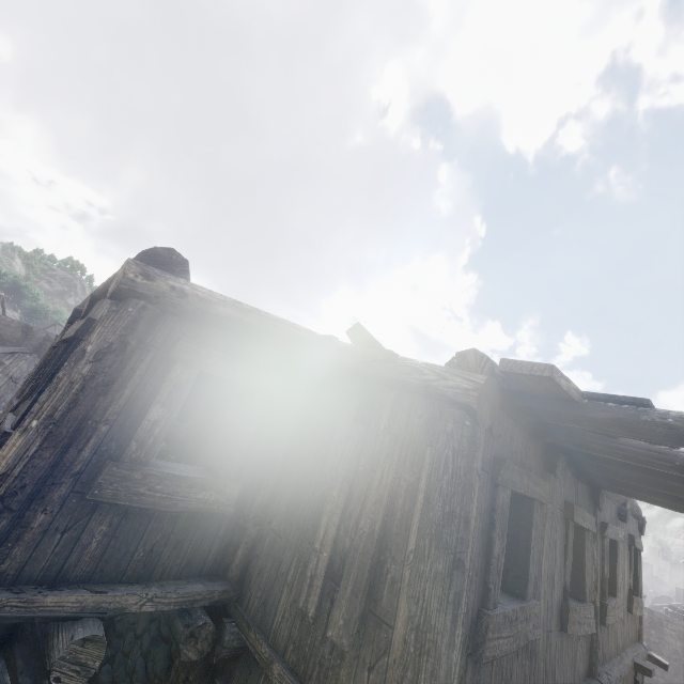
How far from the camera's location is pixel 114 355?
2.94 meters

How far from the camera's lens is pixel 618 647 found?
19.3ft

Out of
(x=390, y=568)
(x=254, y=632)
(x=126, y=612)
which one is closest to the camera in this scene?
(x=390, y=568)

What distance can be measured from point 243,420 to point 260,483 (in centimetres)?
77

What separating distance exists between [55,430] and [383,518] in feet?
8.76

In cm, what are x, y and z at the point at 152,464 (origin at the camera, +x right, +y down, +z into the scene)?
(-181, 117, 326)

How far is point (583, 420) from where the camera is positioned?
2.62m

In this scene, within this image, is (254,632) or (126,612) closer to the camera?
(126,612)

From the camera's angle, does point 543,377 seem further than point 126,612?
No

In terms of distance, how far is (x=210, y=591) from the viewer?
10.6ft

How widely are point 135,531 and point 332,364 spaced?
259 cm

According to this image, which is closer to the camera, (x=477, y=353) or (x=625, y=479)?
(x=477, y=353)

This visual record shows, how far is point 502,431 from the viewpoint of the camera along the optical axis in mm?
3109

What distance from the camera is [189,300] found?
3398 millimetres

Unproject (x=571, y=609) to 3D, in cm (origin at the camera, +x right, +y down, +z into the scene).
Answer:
(268, 313, 400)

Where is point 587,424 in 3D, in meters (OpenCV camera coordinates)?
(1.87, 0.63, 2.61)

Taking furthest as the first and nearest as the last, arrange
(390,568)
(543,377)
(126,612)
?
1. (126,612)
2. (390,568)
3. (543,377)

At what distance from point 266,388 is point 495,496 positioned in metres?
2.54

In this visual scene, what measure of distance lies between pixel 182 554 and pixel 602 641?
6.38m

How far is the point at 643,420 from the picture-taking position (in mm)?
2336

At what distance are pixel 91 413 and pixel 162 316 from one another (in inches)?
40.1

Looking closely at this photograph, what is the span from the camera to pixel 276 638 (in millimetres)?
2941

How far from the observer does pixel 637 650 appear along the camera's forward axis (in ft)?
22.2
